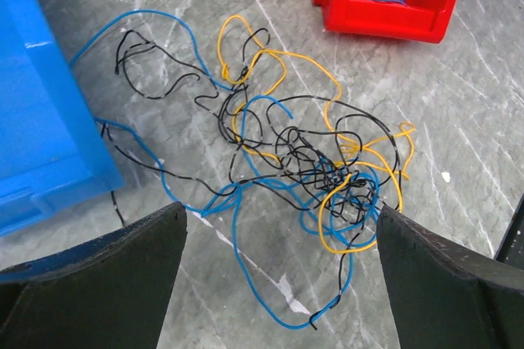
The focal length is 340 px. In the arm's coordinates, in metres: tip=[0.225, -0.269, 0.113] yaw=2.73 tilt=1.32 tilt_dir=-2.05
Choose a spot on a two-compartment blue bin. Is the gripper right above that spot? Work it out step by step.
Two-compartment blue bin: pixel (18, 177)
Spot straight below the gripper: (251, 252)
Offset right in the picture ≈ -0.126 m
Offset up in the picture ≈ 0.018 m
Picture right, in the arm's axes = (cos(yaw), sin(yaw)) = (cos(2.73), sin(2.73)) = (-0.916, 0.400)
Picture up, in the arm's axes = (-sin(yaw), cos(yaw)) = (-0.400, -0.916)
Move = offset right * picture right + offset up * picture up = -0.126 * (-0.916, 0.400) + 0.018 * (-0.400, -0.916) = (0.108, -0.067) m
New position = tip + move = (0.225, -0.269) + (0.108, -0.067) = (0.333, -0.336) m
Distance to move = sqrt(0.108^2 + (-0.067)^2) = 0.127 m
Lined up (within 0.02 m)? 0.127 >= 0.02, so no
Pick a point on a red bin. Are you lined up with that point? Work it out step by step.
Red bin: pixel (415, 20)
Spot straight below the gripper: (251, 252)
Offset right in the picture ≈ 0.132 m
Offset up in the picture ≈ 0.209 m
Picture right, in the arm's axes = (cos(yaw), sin(yaw)) = (cos(2.73), sin(2.73)) = (-0.916, 0.400)
Picture up, in the arm's axes = (-sin(yaw), cos(yaw)) = (-0.400, -0.916)
Move = offset right * picture right + offset up * picture up = 0.132 * (-0.916, 0.400) + 0.209 * (-0.400, -0.916) = (-0.205, -0.139) m
New position = tip + move = (0.225, -0.269) + (-0.205, -0.139) = (0.020, -0.408) m
Distance to move = sqrt((-0.205)^2 + (-0.139)^2) = 0.248 m
Lined up (within 0.02 m)? 0.248 >= 0.02, so no
